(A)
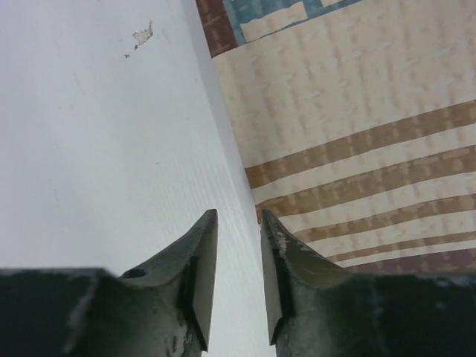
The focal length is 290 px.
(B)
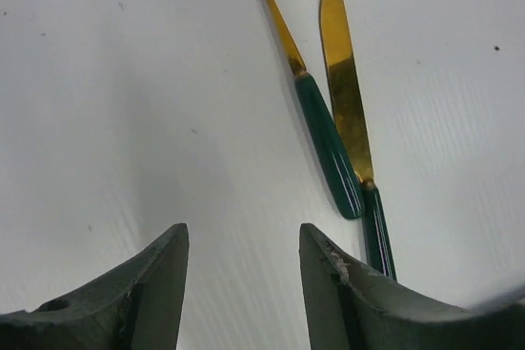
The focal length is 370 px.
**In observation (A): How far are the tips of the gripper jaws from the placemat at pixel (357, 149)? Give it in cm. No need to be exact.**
Roughly 8 centimeters.

